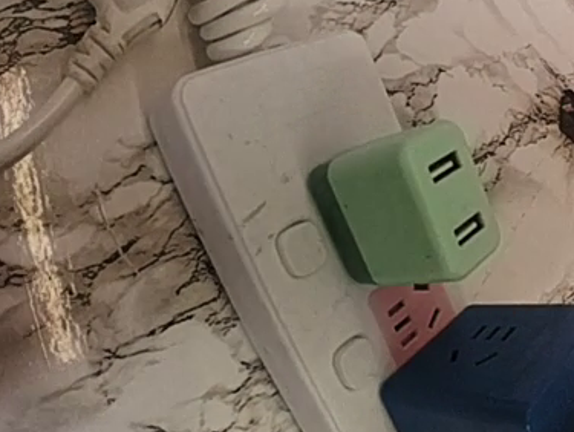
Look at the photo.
Tell me which of point (528,153) and point (490,327) is more distant from the lens.
point (528,153)
Please tell me the depth of point (362,362) as seen from the camera.
0.162 m
Depth estimate for point (204,34), please.
0.172 m
For the log: distance between point (204,34) and point (490,327)?
0.143 m
Tell me the distance from the camera to point (156,137).
0.165 m
Under 0.06 m from the camera, point (328,389)?
no
